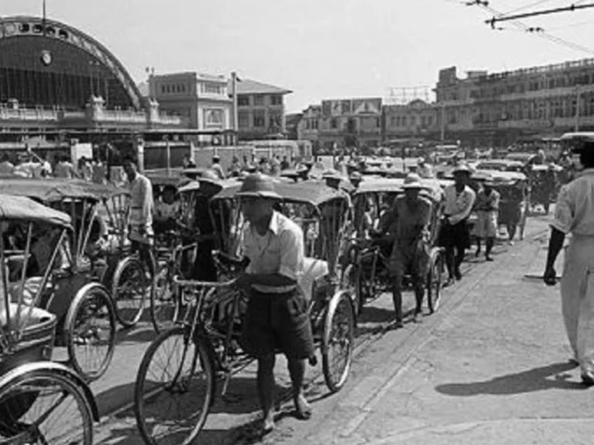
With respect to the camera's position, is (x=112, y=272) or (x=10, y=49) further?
(x=10, y=49)

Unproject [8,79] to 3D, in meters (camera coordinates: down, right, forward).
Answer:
(-11.90, -24.07, 56.28)

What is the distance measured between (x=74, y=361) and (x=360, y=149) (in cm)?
7260

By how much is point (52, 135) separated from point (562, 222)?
135 ft

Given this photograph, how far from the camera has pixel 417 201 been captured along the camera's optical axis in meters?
8.09

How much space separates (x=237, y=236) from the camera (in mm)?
6912

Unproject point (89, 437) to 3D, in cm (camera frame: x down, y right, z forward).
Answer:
(124, -120, 389)

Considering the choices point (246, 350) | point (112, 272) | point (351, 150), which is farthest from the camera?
point (351, 150)

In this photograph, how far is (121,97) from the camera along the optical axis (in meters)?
67.8

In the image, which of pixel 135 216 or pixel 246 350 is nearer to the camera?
pixel 246 350

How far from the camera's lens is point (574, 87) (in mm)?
72662

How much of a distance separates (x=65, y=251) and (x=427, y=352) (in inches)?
148

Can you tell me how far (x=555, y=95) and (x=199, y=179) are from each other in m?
74.6

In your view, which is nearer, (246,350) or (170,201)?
(246,350)

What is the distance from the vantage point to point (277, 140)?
67220 millimetres

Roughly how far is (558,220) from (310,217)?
2.56m

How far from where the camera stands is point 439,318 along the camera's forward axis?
8.54 metres

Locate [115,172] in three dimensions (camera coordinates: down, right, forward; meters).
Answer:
(-1.99, -7.27, 27.06)

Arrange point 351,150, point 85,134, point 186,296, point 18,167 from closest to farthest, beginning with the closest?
point 186,296, point 18,167, point 85,134, point 351,150

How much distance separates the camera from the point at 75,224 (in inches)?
288

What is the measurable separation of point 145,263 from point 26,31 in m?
54.1

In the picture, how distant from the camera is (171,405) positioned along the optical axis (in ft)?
15.8

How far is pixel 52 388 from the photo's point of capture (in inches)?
148
